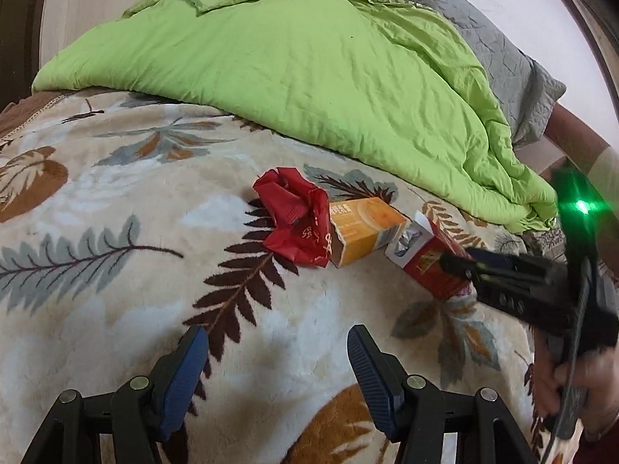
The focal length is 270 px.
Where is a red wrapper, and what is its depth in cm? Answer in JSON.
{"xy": [297, 206], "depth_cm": 20.8}
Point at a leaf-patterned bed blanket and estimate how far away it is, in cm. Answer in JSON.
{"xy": [113, 225], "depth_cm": 17.0}
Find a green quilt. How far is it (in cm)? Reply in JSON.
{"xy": [334, 66], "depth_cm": 36.5}
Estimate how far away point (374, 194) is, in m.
0.340
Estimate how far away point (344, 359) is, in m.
0.169
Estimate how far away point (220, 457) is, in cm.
10.5
